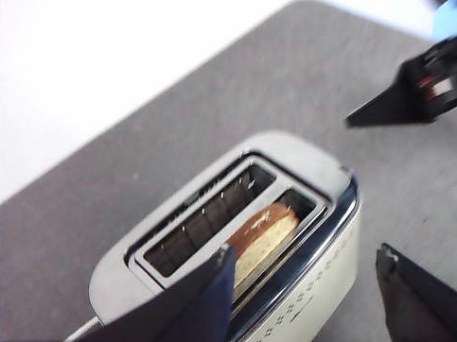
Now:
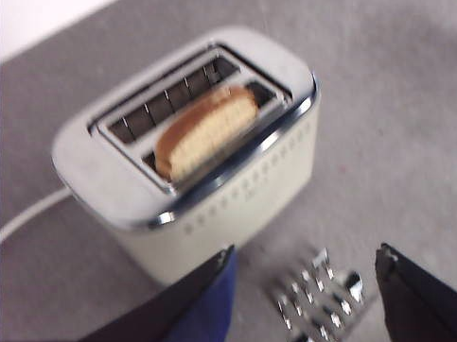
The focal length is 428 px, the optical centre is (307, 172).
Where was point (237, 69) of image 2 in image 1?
[273, 177]
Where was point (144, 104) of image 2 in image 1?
[181, 225]
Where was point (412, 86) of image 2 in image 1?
[452, 164]
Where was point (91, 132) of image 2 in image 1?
[128, 265]
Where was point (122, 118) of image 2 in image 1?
[160, 244]
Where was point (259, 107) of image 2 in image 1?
[300, 220]
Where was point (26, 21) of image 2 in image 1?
[63, 132]
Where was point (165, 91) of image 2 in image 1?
[201, 207]
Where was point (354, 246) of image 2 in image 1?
out of view
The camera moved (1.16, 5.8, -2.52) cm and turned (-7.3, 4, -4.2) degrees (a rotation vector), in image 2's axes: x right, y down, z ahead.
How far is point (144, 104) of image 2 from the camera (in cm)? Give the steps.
In image 1: (181, 225)
Lens distortion: small
Without the rotation = (181, 225) rotated by (7.3, -4, 4.2) degrees = (147, 160)
Parallax in y = 160 - 104 = 56 px
Pixels from centre = 160 - 172 = -12 px
Depth = (focal length * move down - pixels from centre * move ahead) / parallax = (428 * 5.8 - (-12) * (-2.52)) / 56 = (2482.4 - 30.24) / 56 = 2452.16 / 56 = 43.8 cm
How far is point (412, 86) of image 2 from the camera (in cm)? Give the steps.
In image 1: (452, 164)
Lens distortion: small
Without the rotation = (452, 164) rotated by (7.3, -4, 4.2) degrees = (423, 119)
Parallax in y = 119 - 86 = 33 px
Pixels from centre = 119 - 172 = -53 px
Depth = (focal length * move down - pixels from centre * move ahead) / parallax = (428 * 5.8 - (-53) * (-2.52)) / 33 = (2482.4 - 133.56) / 33 = 2348.84 / 33 = 71.2 cm
